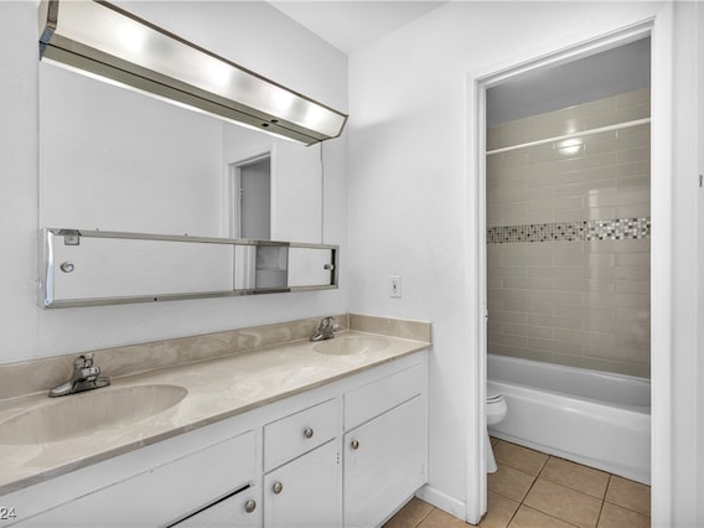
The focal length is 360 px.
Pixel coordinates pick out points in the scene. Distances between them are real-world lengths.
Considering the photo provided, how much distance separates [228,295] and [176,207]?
0.41m

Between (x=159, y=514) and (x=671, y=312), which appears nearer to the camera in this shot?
(x=159, y=514)

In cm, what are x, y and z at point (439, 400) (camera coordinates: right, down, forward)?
(43, 68, 183)

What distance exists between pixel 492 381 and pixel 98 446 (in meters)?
2.34

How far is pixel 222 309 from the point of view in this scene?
5.29ft

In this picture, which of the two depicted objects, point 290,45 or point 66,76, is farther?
point 290,45

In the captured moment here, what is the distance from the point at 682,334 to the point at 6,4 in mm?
2388

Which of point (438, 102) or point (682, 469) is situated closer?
point (682, 469)

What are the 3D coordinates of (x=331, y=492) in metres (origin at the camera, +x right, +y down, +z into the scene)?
(-0.08, 0.83, 1.33)

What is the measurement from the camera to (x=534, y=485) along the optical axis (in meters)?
1.98

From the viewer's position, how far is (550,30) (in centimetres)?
153

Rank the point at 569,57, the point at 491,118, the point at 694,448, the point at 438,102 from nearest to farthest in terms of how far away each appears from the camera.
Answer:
1. the point at 694,448
2. the point at 569,57
3. the point at 438,102
4. the point at 491,118

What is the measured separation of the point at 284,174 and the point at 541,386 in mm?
2521

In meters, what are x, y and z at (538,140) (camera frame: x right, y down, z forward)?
(1.48, -0.98, 2.95)

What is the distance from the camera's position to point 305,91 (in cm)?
197

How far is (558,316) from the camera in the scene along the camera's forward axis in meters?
2.88

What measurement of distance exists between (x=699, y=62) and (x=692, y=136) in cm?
29

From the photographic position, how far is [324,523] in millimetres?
1296

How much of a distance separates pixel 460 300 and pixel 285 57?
59.9 inches

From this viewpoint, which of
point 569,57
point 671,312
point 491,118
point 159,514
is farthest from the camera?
point 491,118

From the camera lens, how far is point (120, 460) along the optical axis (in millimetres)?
816

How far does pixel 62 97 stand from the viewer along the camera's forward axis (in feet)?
3.83

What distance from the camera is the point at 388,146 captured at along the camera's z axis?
202 cm
